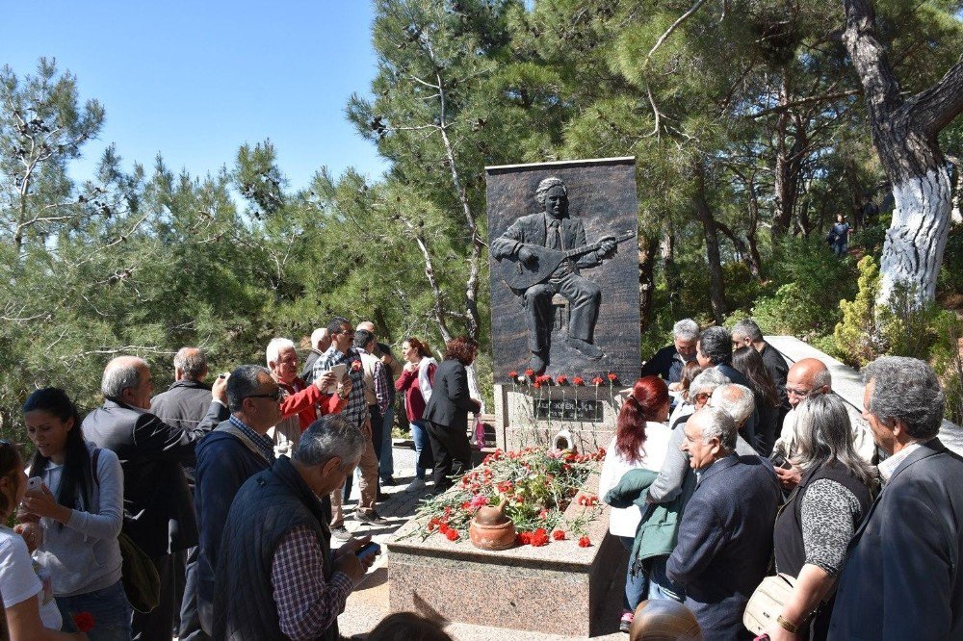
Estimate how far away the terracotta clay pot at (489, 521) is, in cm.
359.4
